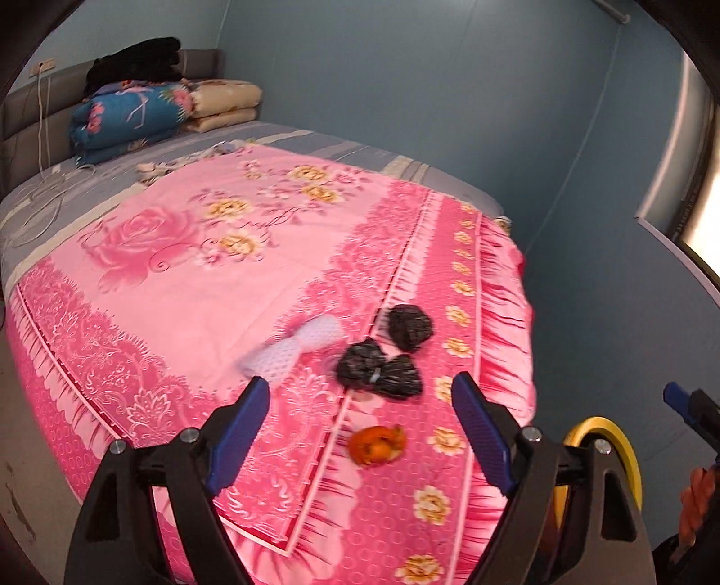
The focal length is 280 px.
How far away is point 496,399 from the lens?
383mm

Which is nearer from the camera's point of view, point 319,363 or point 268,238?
point 319,363

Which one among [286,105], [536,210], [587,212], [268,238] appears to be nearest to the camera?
[268,238]

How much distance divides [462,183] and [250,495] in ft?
5.350

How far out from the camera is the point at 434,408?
1.156ft

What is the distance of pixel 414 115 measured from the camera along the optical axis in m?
1.318

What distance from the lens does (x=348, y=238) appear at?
0.598 m

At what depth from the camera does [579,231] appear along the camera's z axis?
945 mm

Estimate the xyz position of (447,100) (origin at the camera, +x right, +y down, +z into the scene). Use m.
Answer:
(0.494, -1.166, 1.193)

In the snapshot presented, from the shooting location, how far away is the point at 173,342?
319 millimetres

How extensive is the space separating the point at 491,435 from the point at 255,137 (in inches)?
61.49

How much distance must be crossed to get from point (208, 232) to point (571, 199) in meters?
1.622

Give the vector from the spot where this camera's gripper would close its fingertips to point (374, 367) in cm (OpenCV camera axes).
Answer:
(1.8, 4.2, 21.4)

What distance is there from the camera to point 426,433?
321 millimetres

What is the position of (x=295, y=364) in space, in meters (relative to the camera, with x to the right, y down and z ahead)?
(-0.086, 0.077, 0.356)

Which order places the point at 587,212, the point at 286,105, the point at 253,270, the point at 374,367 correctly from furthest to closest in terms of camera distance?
1. the point at 286,105
2. the point at 587,212
3. the point at 253,270
4. the point at 374,367

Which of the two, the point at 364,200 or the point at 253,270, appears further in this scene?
the point at 364,200

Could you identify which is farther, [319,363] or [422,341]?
[422,341]

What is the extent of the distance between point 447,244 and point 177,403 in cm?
69.1

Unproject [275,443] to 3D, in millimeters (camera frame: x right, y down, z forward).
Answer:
(-94, 151, 270)

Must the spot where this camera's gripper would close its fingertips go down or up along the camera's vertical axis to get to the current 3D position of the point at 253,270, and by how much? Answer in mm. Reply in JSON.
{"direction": "up", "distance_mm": 99}

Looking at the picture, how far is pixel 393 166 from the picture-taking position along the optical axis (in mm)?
1232

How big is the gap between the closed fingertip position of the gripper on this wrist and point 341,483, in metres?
0.197

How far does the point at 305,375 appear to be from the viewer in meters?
0.348

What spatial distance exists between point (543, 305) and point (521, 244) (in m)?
0.594

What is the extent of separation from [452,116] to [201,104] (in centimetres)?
141.5

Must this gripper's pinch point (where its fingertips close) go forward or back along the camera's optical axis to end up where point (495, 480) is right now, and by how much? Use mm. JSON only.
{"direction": "back", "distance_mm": 63}
